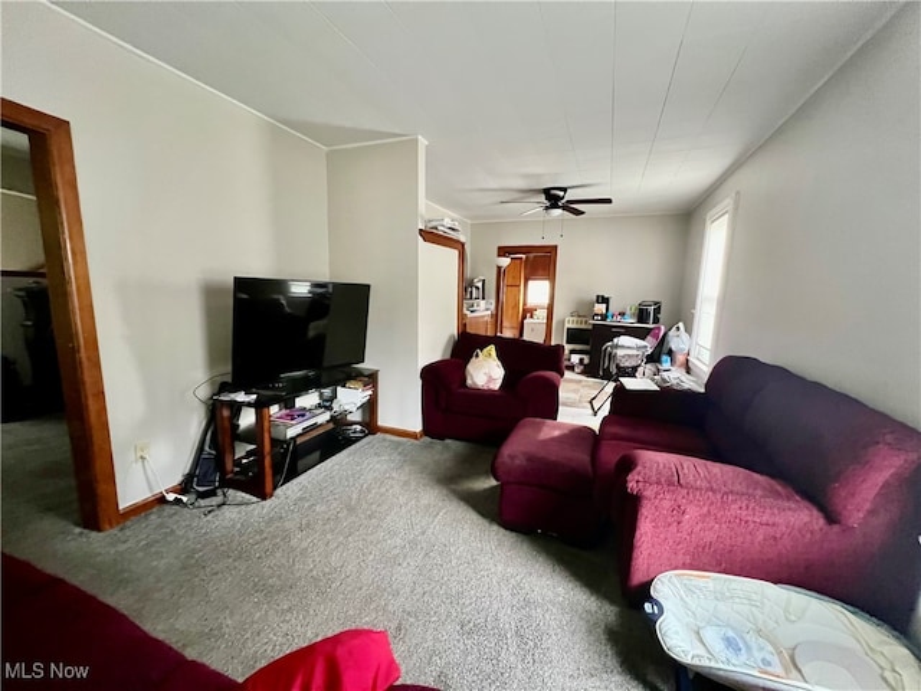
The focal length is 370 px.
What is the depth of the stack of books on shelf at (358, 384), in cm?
301.4
